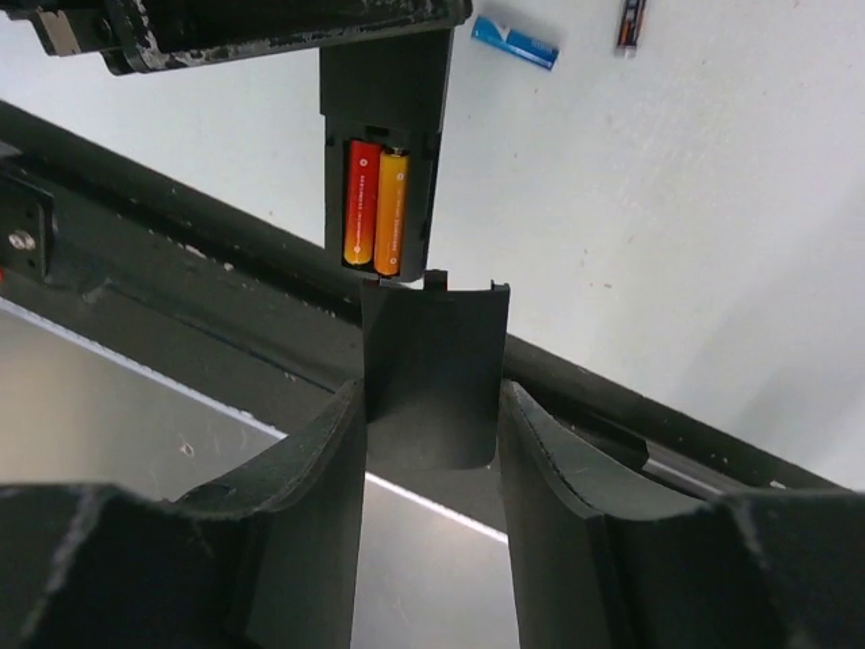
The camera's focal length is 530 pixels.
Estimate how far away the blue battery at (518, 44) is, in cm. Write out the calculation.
Real span ≈ 4.2 cm
Edge pixels: (474, 25), (555, 60)
Span in pixels = sqrt((555 - 474)^2 + (60 - 25)^2) = 88 px
Distance from the camera = focal length * real span / span in pixels = 530 * 4.2 / 88 = 25.3 cm
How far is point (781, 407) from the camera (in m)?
0.316
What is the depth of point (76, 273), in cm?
38.6
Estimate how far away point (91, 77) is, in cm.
31.6
